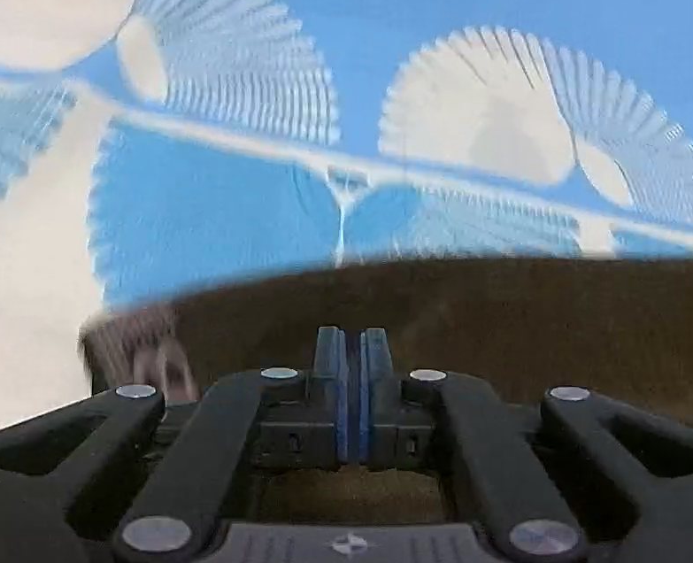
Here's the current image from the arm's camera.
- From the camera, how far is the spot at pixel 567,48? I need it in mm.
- 477 mm
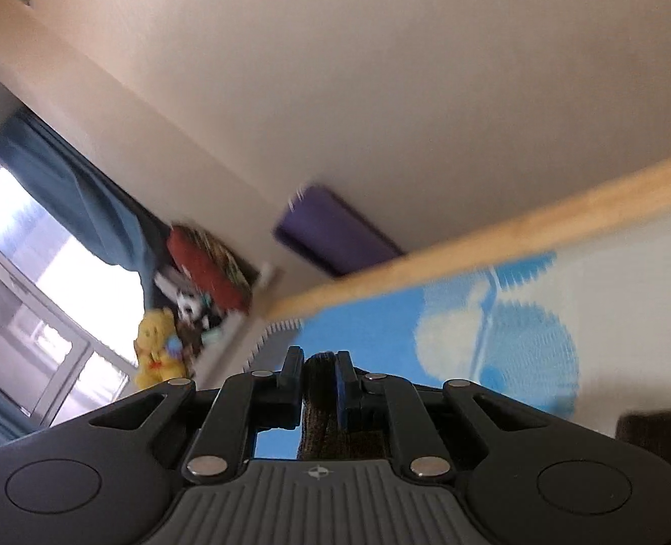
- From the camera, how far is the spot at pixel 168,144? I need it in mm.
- 1254 mm
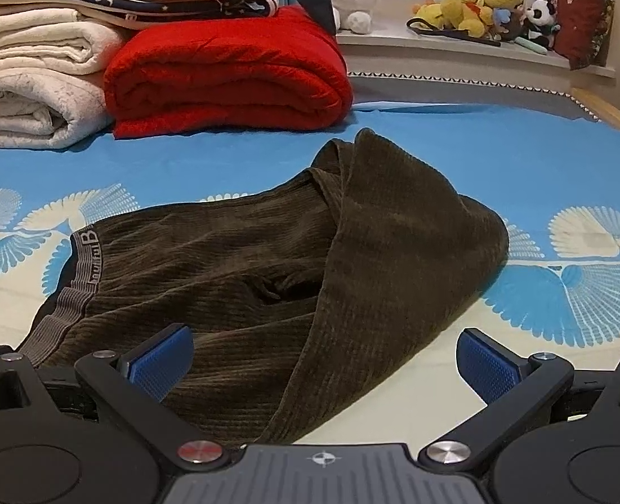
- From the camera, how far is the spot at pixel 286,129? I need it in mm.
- 920 mm
